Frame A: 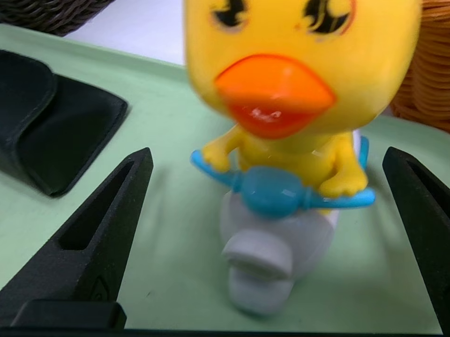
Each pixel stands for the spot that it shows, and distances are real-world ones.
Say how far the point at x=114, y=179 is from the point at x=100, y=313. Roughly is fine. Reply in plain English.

The distance of the point at x=114, y=179 from the point at x=100, y=313 is about 0.05m.

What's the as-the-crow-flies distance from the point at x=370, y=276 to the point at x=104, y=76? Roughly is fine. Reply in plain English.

From the point at x=370, y=276 to the point at x=104, y=76 it is 0.21m.

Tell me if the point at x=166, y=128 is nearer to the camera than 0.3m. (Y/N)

Y

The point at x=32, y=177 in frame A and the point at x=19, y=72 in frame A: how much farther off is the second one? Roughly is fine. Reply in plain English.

The point at x=19, y=72 in frame A is farther from the camera than the point at x=32, y=177 in frame A by 0.03m.

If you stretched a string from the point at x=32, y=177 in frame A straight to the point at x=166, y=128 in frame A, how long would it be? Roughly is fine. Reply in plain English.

The point at x=32, y=177 in frame A and the point at x=166, y=128 in frame A are 0.07m apart.

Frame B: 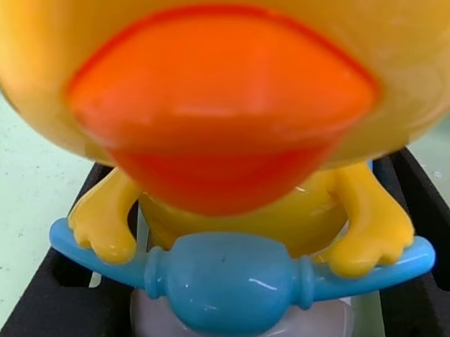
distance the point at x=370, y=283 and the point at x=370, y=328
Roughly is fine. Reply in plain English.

The point at x=370, y=283 and the point at x=370, y=328 sit about 0.03m from each other.

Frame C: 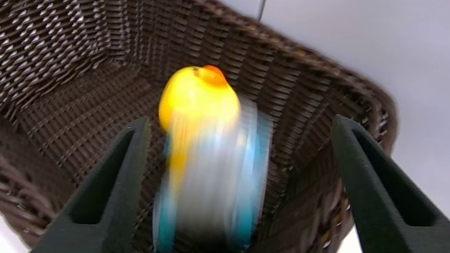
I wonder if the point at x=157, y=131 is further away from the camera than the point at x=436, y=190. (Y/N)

Y

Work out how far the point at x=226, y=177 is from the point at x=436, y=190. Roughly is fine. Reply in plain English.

The distance from the point at x=226, y=177 to the point at x=436, y=190 is 0.15m.

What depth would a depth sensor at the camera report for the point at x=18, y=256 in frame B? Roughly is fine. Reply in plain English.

Relative to the camera, the point at x=18, y=256 in frame B sits at a depth of 0.12m.

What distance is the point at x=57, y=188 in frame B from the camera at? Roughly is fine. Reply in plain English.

The image puts the point at x=57, y=188 in frame B at a depth of 0.13m.

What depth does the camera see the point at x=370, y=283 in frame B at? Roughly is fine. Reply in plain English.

The point at x=370, y=283 in frame B appears at a camera distance of 0.09m.

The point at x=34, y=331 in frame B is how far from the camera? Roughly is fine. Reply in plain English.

In camera coordinates, the point at x=34, y=331 in frame B has a depth of 0.08m.

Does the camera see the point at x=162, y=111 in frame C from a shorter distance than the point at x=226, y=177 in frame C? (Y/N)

N

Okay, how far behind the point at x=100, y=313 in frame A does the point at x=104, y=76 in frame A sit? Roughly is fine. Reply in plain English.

The depth offset of the point at x=104, y=76 in frame A relative to the point at x=100, y=313 in frame A is 0.16m.

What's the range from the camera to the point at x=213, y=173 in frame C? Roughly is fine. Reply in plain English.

The z-distance from the camera to the point at x=213, y=173 in frame C is 0.20m.

